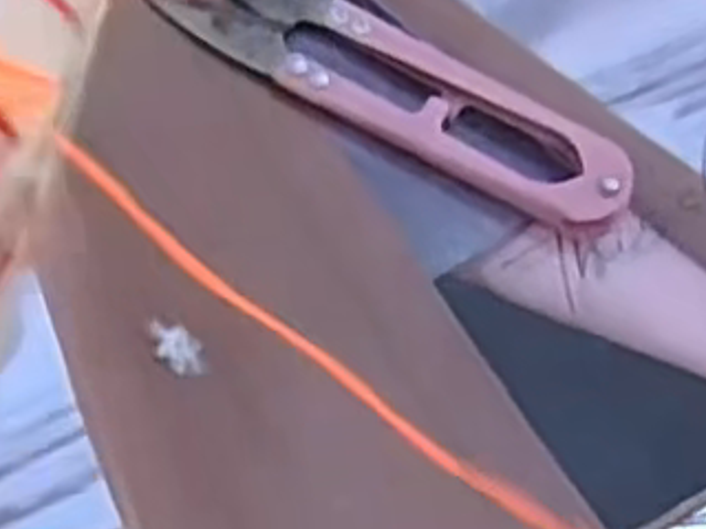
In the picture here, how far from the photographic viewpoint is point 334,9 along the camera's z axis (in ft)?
0.917

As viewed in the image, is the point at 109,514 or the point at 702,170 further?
the point at 702,170

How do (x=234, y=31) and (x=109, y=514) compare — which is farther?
(x=234, y=31)

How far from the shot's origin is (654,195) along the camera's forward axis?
268 millimetres

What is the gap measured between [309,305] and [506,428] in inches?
1.62

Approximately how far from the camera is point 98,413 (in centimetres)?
24.4

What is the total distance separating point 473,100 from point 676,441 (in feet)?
0.243

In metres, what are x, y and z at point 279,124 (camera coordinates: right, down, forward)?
(-0.014, -0.026, 0.271)

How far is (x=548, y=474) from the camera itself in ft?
0.788

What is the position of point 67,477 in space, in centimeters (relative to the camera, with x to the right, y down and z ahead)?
(-4.8, 3.6, 24.1)

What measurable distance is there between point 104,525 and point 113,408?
0.067 feet

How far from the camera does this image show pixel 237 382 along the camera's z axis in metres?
0.250

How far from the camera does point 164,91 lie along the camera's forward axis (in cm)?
27.3

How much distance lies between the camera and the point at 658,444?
0.244m

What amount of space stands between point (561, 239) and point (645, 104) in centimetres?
3.4

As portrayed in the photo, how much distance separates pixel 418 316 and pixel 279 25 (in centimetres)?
6.6

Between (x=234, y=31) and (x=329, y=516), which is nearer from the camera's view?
(x=329, y=516)

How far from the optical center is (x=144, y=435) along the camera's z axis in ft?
0.800

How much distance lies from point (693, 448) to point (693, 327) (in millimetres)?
23

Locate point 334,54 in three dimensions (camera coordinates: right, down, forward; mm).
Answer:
(-4, -40, 276)

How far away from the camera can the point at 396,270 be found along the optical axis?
259 mm
